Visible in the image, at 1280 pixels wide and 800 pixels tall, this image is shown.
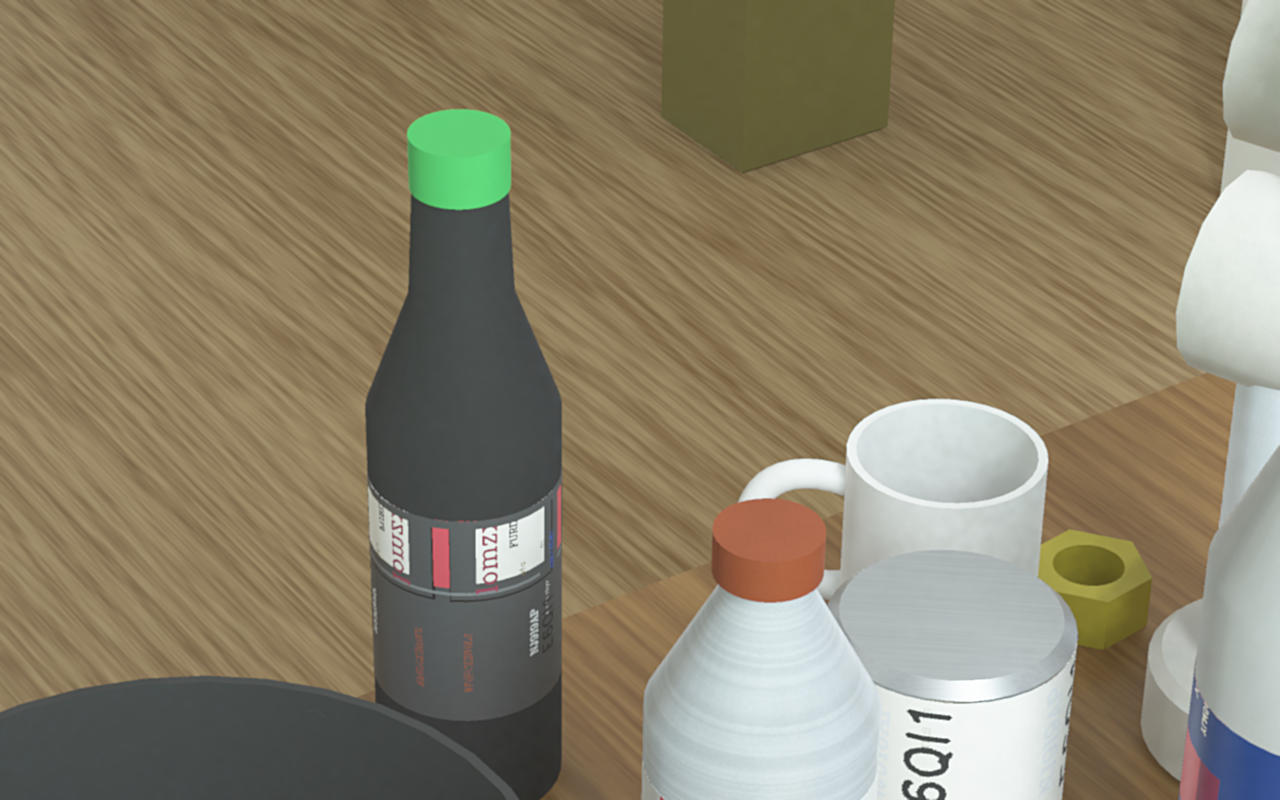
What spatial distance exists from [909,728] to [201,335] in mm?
1592

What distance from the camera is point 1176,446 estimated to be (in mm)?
1298

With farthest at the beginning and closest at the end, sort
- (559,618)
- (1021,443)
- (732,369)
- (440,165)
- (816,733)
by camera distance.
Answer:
(732,369) → (1021,443) → (559,618) → (440,165) → (816,733)

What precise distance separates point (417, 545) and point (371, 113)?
180.5cm

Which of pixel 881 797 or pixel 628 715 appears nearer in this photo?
pixel 881 797

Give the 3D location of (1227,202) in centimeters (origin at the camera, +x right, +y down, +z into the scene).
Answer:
(17.7, -6.0, 104.9)

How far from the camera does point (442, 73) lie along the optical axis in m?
2.893

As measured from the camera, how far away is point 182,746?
0.986m

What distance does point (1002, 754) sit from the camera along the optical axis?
1.001 m

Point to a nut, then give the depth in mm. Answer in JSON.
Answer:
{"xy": [1098, 585], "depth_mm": 1214}

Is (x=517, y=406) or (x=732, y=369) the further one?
(x=732, y=369)

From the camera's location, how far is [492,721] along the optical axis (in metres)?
1.087

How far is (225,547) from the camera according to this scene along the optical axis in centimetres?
230.1

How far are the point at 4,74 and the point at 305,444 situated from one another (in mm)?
633

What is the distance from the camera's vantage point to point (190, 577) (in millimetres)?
2272

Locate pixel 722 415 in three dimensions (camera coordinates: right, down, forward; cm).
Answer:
(5.8, 1.1, 244.7)

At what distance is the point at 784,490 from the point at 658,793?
0.788 ft

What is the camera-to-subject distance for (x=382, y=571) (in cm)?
107.1
